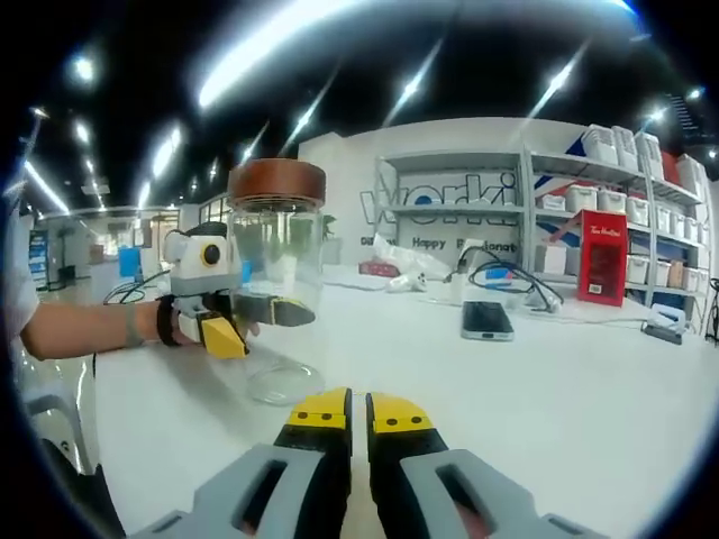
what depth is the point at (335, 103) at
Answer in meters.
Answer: About 2.67 meters.
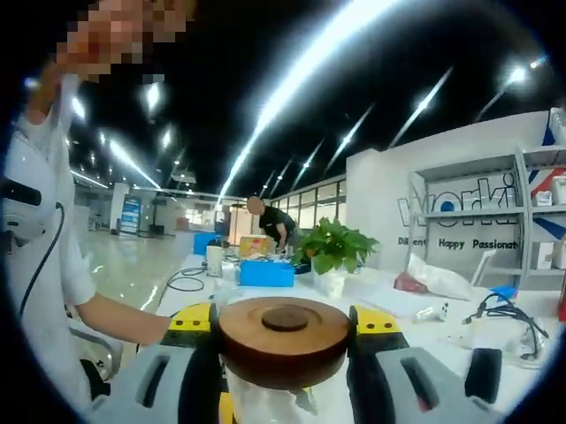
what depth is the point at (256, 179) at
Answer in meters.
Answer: About 5.77 meters.
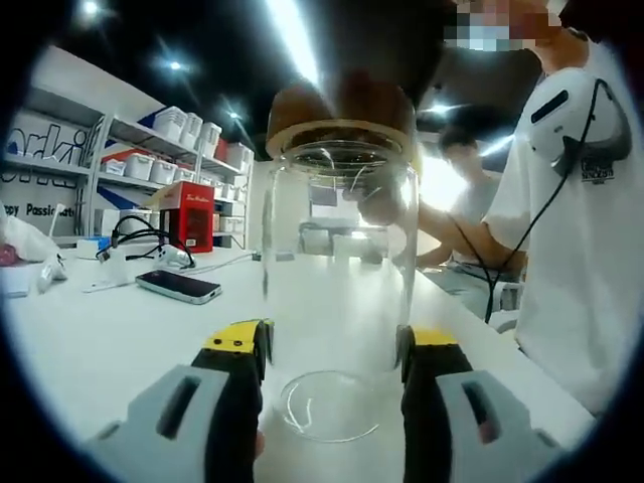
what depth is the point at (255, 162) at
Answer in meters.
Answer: About 4.48 meters.
